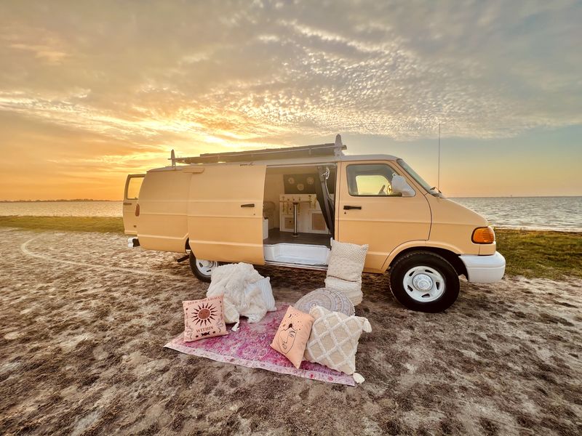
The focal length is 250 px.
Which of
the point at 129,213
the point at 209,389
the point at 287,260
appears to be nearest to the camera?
the point at 209,389

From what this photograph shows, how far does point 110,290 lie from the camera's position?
17.4 feet

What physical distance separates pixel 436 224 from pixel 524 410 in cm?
235

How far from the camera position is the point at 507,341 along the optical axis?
10.8 feet

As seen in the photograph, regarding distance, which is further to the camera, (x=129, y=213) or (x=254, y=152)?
(x=129, y=213)

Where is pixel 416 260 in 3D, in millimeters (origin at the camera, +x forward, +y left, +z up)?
(4016, -1986, -674)

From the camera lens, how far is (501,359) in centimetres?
294

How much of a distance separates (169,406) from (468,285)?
19.1 feet

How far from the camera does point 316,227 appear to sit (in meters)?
7.35

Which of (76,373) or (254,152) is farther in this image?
(254,152)

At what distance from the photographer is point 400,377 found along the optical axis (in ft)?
8.68

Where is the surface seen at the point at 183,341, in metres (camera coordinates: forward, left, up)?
(3.28, 1.39, -1.60)

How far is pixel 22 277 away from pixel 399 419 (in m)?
8.66

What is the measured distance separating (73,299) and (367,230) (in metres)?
5.61

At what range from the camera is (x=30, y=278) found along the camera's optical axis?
20.4 ft

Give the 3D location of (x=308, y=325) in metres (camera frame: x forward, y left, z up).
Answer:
(2.90, -0.20, -1.23)

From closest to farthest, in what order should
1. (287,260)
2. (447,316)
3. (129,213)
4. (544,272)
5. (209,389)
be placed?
(209,389), (447,316), (287,260), (544,272), (129,213)

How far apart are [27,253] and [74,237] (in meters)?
4.44

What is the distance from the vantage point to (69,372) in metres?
2.76

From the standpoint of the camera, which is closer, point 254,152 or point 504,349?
point 504,349

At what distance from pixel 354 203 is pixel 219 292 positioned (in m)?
2.62

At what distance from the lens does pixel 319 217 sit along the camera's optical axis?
7.27m

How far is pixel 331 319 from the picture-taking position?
113 inches
